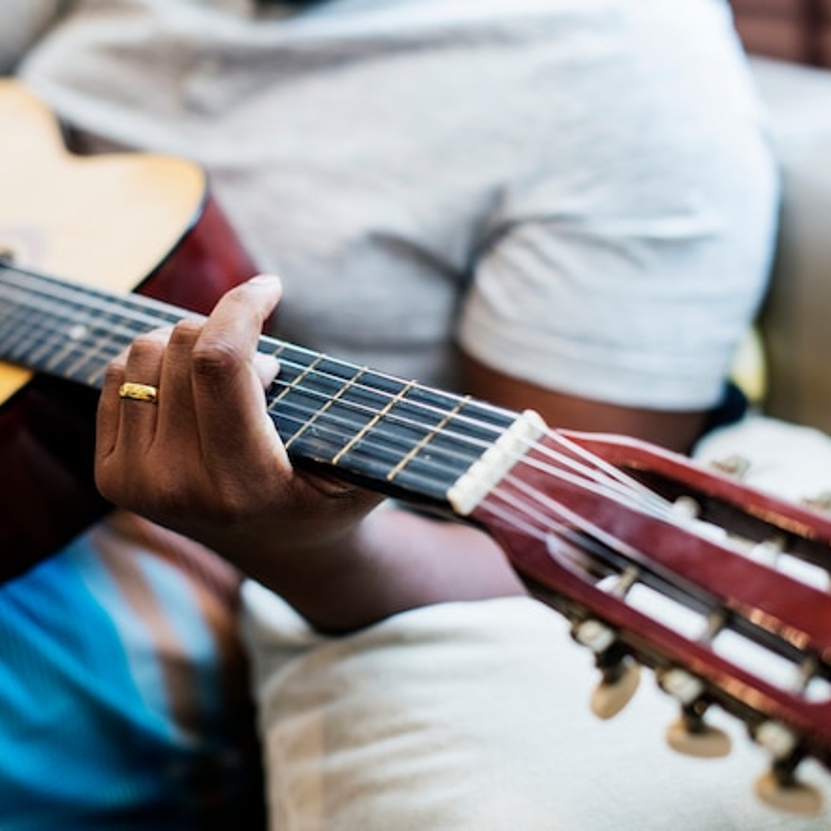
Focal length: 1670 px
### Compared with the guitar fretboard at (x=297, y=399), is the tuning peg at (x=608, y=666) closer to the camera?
Yes.

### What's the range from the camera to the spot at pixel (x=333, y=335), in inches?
46.9 in.

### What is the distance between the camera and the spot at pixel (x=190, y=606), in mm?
1142 mm.

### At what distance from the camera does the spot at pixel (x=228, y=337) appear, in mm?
829 mm.

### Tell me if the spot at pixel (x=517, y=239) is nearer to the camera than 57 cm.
No.

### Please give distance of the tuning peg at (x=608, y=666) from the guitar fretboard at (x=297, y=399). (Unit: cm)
22.1 cm.

